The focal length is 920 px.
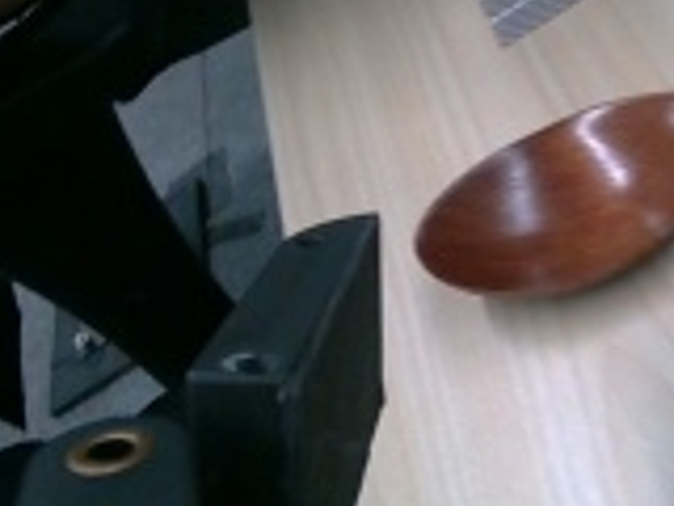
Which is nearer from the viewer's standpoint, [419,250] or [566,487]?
[566,487]

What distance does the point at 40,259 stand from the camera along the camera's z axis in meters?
0.474

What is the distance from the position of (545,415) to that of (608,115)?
0.064m

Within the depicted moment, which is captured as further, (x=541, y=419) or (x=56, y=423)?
(x=56, y=423)

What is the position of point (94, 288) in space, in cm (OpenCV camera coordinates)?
(-11.8, 1.7, 49.3)

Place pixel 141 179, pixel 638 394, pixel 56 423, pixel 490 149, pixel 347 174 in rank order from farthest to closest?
pixel 56 423 → pixel 141 179 → pixel 347 174 → pixel 490 149 → pixel 638 394

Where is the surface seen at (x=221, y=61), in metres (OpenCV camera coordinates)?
(-0.205, -0.355, 1.743)

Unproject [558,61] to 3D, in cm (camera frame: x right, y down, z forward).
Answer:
(5.6, -4.8, 22.4)

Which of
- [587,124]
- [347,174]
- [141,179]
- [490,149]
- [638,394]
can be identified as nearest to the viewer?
[638,394]

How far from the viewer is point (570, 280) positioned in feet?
0.579

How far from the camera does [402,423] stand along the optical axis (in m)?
0.196

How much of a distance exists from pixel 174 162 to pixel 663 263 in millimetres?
1522

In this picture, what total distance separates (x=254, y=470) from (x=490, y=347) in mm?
126

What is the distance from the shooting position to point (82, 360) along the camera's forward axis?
1.460 metres

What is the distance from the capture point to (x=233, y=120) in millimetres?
1609

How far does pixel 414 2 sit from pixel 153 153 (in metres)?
1.469

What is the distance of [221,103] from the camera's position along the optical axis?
1663 mm

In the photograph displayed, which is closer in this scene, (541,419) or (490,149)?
(541,419)

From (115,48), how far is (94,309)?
167mm

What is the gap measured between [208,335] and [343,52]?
10.65 inches

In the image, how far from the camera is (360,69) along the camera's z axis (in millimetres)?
276

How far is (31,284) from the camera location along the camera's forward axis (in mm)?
491

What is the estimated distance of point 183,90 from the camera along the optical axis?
176.7cm
